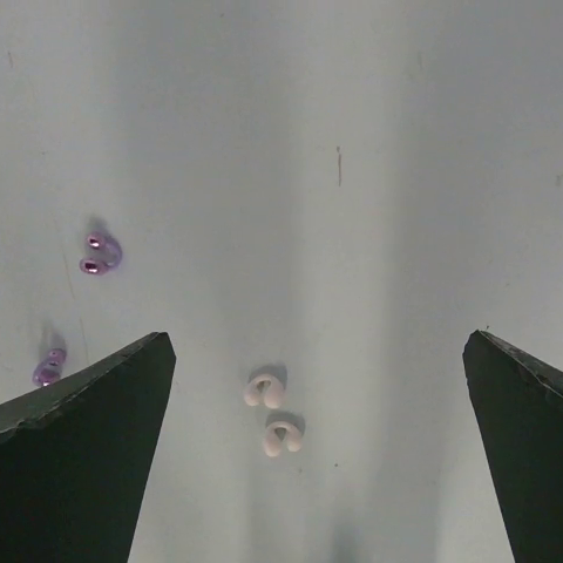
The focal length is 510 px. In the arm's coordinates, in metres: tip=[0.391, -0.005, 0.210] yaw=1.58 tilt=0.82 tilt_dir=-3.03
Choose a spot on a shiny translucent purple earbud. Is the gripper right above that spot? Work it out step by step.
Shiny translucent purple earbud: at (99, 264)
Spot straight below the gripper: (351, 287)
Error right in the picture ≈ -0.177 m
Error up in the picture ≈ 0.016 m
Picture right, in the arm's axes = (cos(yaw), sin(yaw)) = (cos(1.58), sin(1.58)) = (-0.009, 1.000)
Picture up, in the arm's axes = (-sin(yaw), cos(yaw)) = (-1.000, -0.009)
Move = error right * picture right + error up * picture up = -0.177 * (-0.009, 1.000) + 0.016 * (-1.000, -0.009) = (-0.014, -0.177) m
Target = tip + move = (0.391, -0.005) + (-0.014, -0.177) = (0.377, -0.182) m
Distance to move = sqrt((-0.014)^2 + (-0.177)^2) = 0.178 m
Lined up (within 0.02 m)? 0.178 >= 0.02, so no
